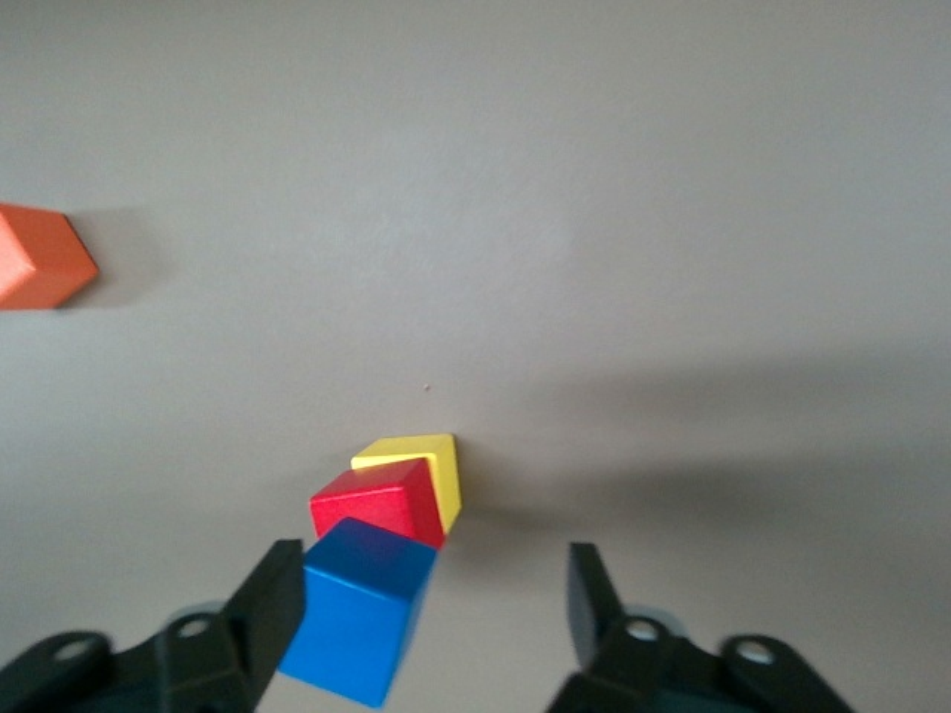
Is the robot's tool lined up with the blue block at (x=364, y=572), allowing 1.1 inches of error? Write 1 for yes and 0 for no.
0
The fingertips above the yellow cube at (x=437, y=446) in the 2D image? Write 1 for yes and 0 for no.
0.
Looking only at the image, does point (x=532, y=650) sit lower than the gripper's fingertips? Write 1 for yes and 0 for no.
1.
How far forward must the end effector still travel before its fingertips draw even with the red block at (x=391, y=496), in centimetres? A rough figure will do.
9 centimetres.
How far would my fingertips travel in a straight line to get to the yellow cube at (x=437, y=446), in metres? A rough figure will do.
Something like 0.17 metres.
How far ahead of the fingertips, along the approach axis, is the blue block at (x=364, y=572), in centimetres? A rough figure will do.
4 centimetres forward.
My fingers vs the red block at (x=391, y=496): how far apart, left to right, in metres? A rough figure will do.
Approximately 0.03 metres to the left.
